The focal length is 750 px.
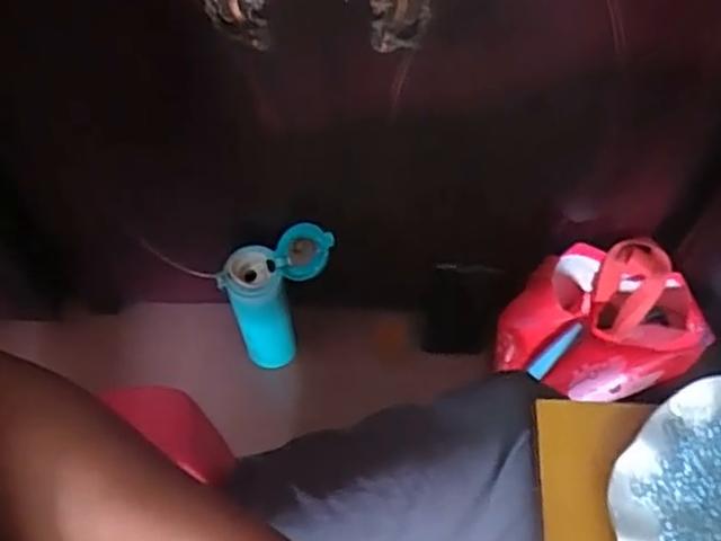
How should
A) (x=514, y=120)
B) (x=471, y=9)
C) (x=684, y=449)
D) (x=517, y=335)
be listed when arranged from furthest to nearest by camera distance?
(x=517, y=335), (x=514, y=120), (x=471, y=9), (x=684, y=449)

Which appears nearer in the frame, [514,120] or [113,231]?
[514,120]

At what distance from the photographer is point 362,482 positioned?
0.439 metres

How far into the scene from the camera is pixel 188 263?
86.8 centimetres

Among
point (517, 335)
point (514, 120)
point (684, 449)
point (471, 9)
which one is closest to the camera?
point (684, 449)

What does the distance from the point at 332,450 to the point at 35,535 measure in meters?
0.179

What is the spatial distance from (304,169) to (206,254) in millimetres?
183

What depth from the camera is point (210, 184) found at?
2.588 ft

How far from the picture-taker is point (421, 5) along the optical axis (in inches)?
20.26

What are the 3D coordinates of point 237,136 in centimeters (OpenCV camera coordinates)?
(-11.9, -12.9, 72.4)

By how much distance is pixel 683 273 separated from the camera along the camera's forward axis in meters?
0.783

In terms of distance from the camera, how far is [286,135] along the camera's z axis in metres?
0.715

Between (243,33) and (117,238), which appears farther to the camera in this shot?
(117,238)

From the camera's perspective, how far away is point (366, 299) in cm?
97.0

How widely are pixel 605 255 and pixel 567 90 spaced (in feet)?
0.752

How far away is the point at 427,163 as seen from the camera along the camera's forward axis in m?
0.709

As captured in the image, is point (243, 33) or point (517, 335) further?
point (517, 335)

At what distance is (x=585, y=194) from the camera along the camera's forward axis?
72.3 centimetres

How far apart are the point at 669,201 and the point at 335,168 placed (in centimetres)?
32.1

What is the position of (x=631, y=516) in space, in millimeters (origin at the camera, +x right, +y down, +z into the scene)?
(135, 123, 374)

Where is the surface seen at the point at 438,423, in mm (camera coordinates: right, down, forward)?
(46, 90, 445)

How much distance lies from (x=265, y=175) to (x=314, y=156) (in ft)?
0.224

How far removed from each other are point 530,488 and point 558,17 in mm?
325
